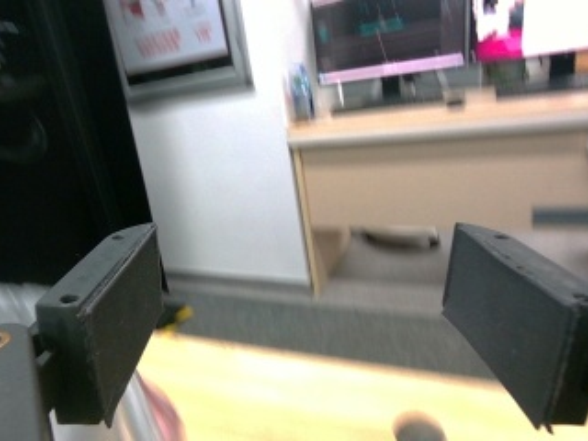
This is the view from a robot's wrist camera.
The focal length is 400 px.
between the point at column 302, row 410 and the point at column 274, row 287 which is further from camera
the point at column 274, row 287
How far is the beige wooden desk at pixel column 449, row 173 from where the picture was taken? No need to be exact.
1.4 metres
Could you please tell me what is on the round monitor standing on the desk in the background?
The monitor on the background desk is actually rectangular, and its mostly dark screen is too blurry to read.
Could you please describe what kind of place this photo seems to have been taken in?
It appears to be an indoor office or lab space.
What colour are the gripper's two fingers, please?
The gripper's two fingers are black.
